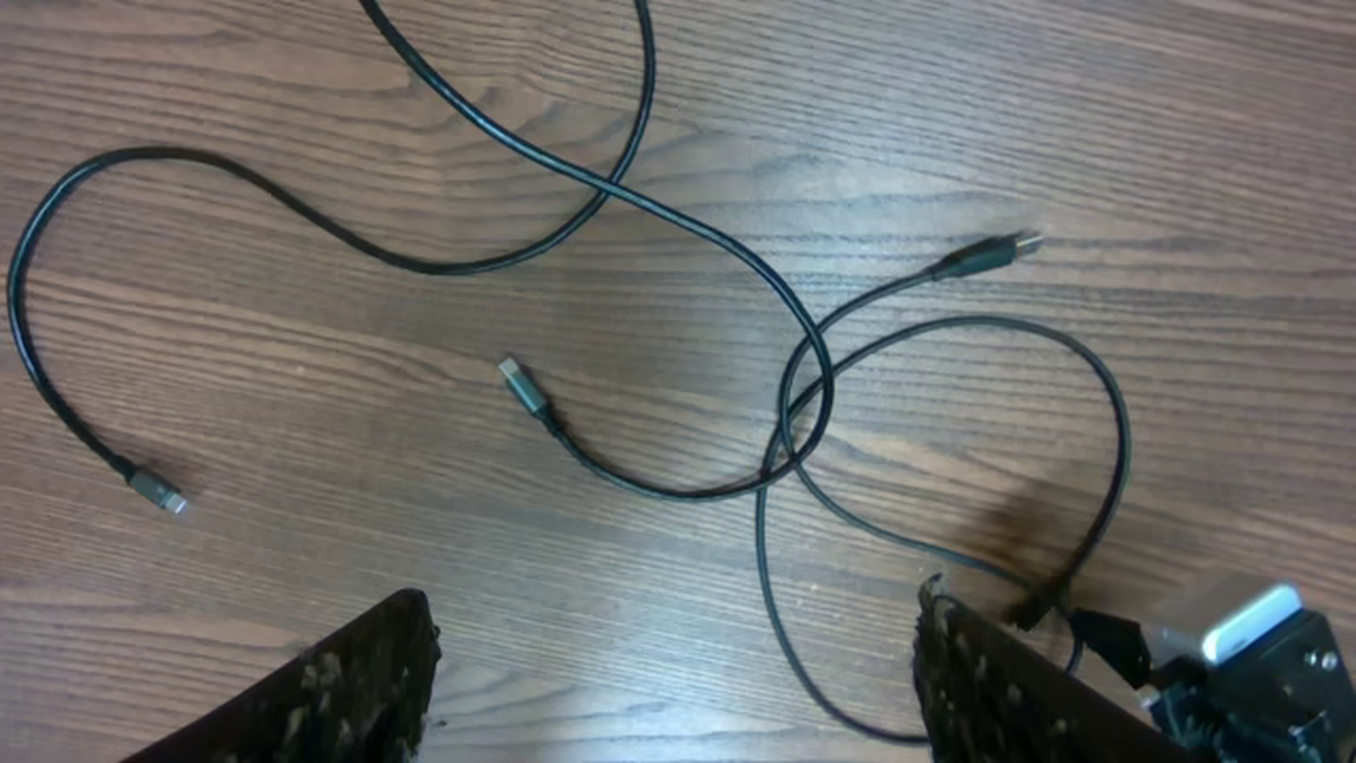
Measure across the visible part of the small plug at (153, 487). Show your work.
True span ≈ 2.9 cm
Edge pixels: (133, 473), (184, 509)
Span in the image = √((184 − 133)² + (509 − 473)²) = 62 px
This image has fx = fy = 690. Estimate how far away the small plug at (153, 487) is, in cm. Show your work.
Depth = focal length × true span ÷ span in the image = 690 × 2.9 ÷ 62 = 32.3 cm
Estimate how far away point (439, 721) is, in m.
0.36
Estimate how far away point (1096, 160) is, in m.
0.31
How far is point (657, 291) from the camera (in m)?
0.32
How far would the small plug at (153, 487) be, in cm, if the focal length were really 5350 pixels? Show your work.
Depth = focal length × true span ÷ span in the image = 5350 × 2.9 ÷ 62 = 250.2 cm
